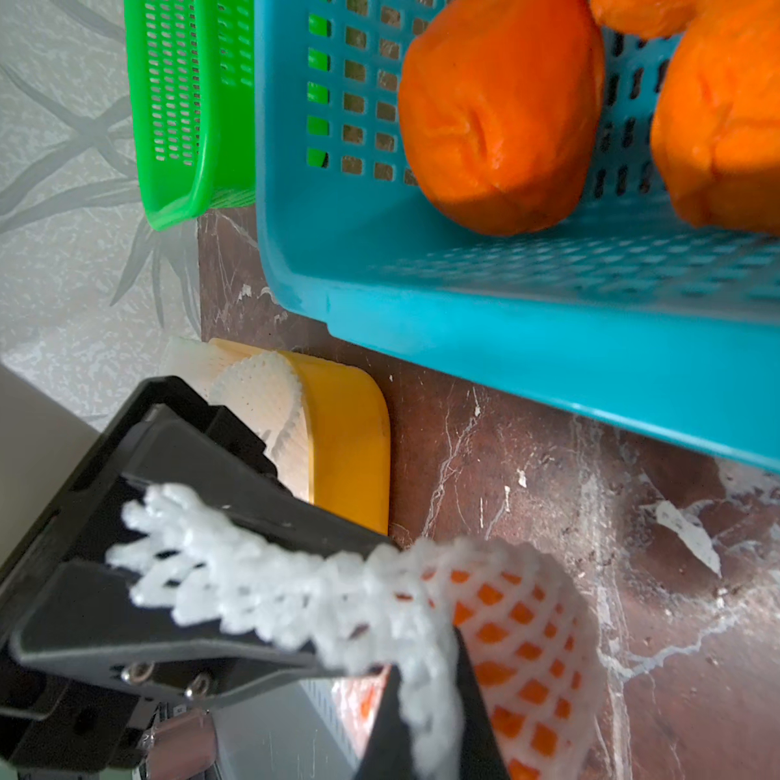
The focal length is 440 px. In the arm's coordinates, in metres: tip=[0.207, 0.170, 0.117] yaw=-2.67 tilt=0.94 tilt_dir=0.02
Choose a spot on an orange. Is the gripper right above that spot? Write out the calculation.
Orange: pixel (519, 641)
Where the gripper would land: (660, 518)
Gap right in the picture ≈ 0.011 m, ignoring height (the point only appears left of the landing spot because of the viewpoint)
Gap up in the picture ≈ 0.000 m
Picture right, in the arm's axes = (cos(yaw), sin(yaw)) = (cos(-2.67), sin(-2.67)) = (-0.891, -0.454)
Picture up, in the arm's axes = (-sin(yaw), cos(yaw)) = (0.454, -0.891)
Move = gap right × picture right + gap up × picture up = 0.011 × (-0.891, -0.454) + 0.000 × (0.454, -0.891) = (-0.010, -0.005) m
Target = tip + move = (0.207, 0.170) + (-0.010, -0.005) = (0.197, 0.165) m
Length of the move = √((-0.010)² + (-0.005)²) = 0.011 m
Lined up (within 0.02 m)? 0.011 < 0.02, so yes
